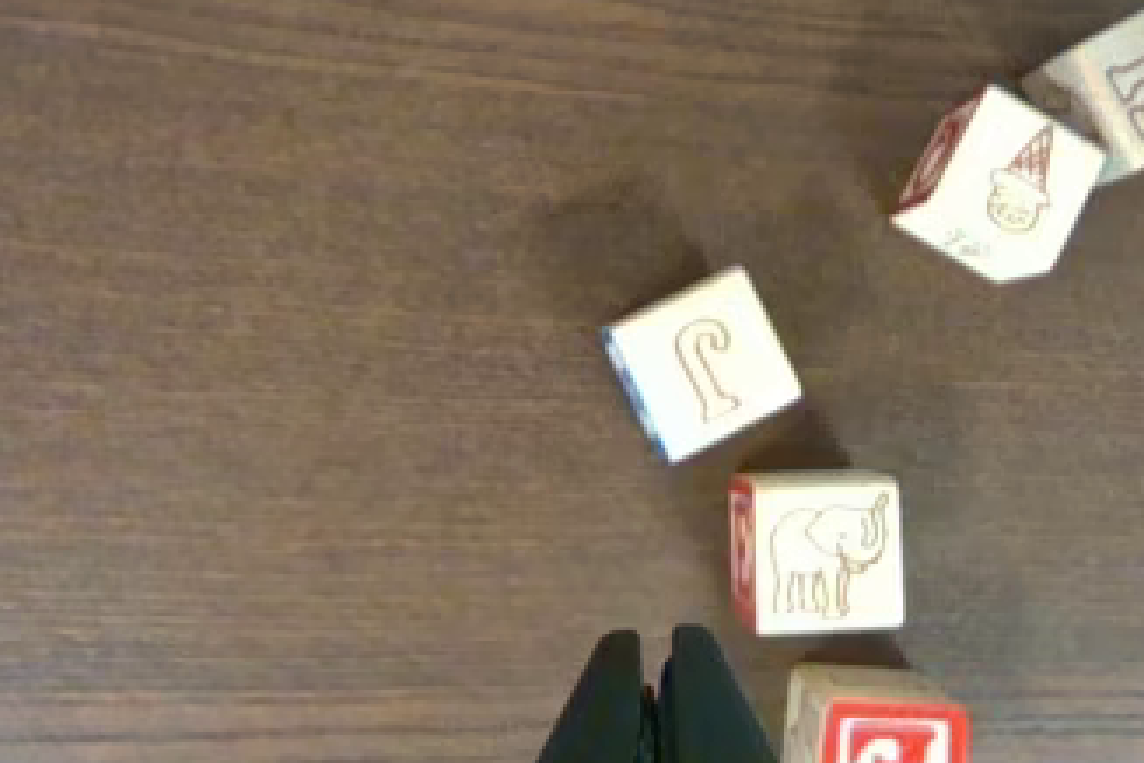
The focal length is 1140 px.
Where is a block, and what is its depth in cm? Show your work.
Pixel: (701, 358)
Opposite edges: (632, 398), (771, 332)
Span in the image = √((771 - 632)² + (398 - 332)²) = 154 px
Physical span ≈ 3.1 cm
Distance = focal length · physical span / span in the image = 1140 · 3.1 / 154 = 22.9 cm
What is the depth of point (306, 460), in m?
0.249
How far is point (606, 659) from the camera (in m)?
0.086
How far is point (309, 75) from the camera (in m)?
0.256
